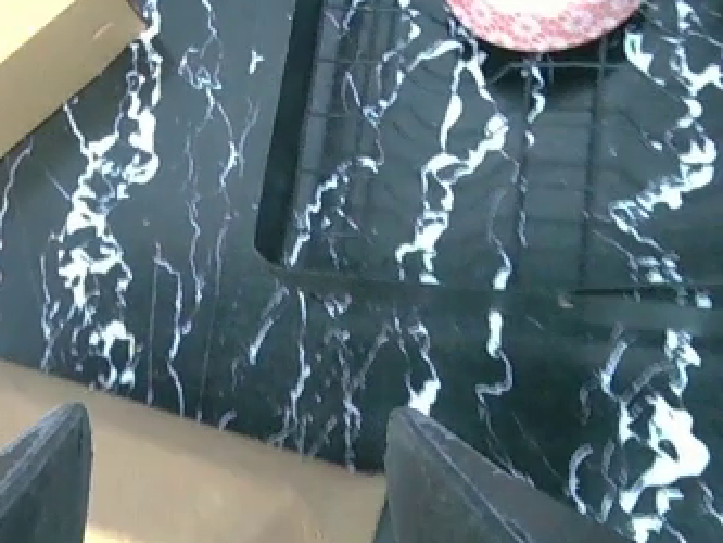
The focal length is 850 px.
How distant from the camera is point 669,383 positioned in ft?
1.468

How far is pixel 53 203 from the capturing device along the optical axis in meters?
0.541

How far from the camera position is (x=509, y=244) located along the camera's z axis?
0.484m

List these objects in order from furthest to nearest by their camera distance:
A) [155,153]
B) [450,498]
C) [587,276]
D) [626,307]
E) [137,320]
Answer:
[155,153] > [137,320] > [587,276] > [626,307] > [450,498]

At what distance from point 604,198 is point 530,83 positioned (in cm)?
8.1

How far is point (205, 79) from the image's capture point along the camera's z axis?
54.9cm

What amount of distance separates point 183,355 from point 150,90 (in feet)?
0.598

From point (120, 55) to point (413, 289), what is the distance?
0.280 m

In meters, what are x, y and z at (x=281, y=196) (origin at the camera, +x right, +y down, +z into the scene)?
(-0.045, -0.041, 0.467)

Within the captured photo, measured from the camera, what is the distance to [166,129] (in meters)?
0.543

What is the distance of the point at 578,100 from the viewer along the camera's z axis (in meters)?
0.502

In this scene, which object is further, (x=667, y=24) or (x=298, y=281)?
(x=667, y=24)

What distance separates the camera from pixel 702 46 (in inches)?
19.66

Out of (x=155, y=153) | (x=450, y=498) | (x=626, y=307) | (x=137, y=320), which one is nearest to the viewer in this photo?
(x=450, y=498)

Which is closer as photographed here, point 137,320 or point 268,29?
point 137,320

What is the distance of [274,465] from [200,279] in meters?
0.135

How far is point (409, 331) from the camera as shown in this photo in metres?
0.477

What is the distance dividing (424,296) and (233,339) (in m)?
0.118

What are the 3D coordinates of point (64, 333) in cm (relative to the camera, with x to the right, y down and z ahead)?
(-18.6, 3.8, 51.2)

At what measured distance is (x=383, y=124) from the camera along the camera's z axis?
0.518 meters

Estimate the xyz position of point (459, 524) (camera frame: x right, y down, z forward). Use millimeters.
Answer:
(11, 30, 100)

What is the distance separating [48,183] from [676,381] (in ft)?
1.292

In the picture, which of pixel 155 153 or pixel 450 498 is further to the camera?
pixel 155 153
